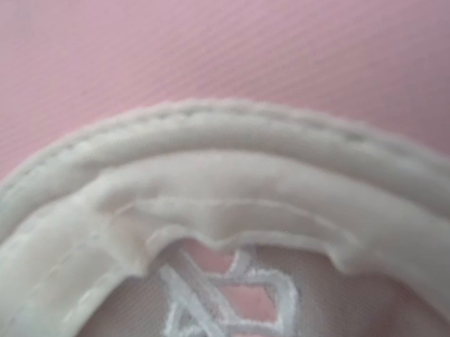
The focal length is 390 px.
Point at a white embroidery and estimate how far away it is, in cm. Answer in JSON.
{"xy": [201, 317], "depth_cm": 8.5}
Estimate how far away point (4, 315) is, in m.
0.074
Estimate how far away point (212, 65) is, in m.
0.059
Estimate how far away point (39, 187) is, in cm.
6.8
